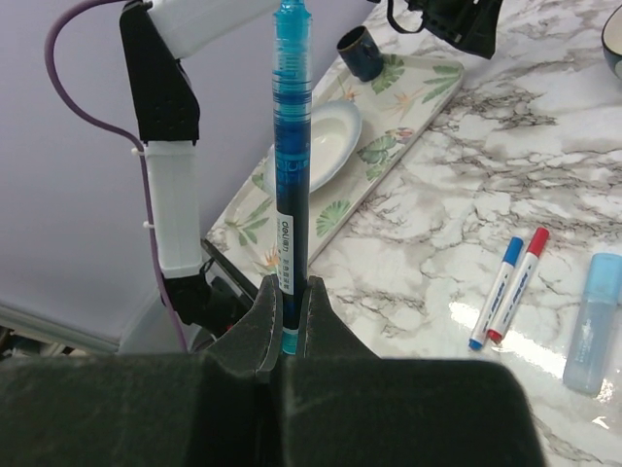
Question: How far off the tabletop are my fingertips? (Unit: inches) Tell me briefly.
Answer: The fingertips are 11.1 inches off the tabletop.

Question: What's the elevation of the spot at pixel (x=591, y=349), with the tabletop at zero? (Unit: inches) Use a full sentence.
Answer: Relative to the tabletop, the height of the spot at pixel (x=591, y=349) is 0.7 inches.

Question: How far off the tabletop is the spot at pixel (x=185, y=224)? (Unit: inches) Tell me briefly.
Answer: The spot at pixel (x=185, y=224) is 7.1 inches above the tabletop.

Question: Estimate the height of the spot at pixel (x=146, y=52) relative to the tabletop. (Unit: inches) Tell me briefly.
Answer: The spot at pixel (x=146, y=52) is 13.3 inches above the tabletop.

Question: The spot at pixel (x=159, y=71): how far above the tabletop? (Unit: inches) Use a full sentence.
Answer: Relative to the tabletop, the height of the spot at pixel (x=159, y=71) is 12.6 inches.

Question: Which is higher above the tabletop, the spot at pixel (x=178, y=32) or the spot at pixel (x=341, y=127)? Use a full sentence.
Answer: Of the spot at pixel (x=178, y=32) and the spot at pixel (x=341, y=127), the spot at pixel (x=178, y=32) is higher.

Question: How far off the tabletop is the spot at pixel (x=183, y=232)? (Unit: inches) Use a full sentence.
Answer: Relative to the tabletop, the height of the spot at pixel (x=183, y=232) is 6.9 inches.

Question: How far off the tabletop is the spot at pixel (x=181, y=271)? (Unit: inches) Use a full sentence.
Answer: Measured up from the tabletop, the spot at pixel (x=181, y=271) is at 5.6 inches.

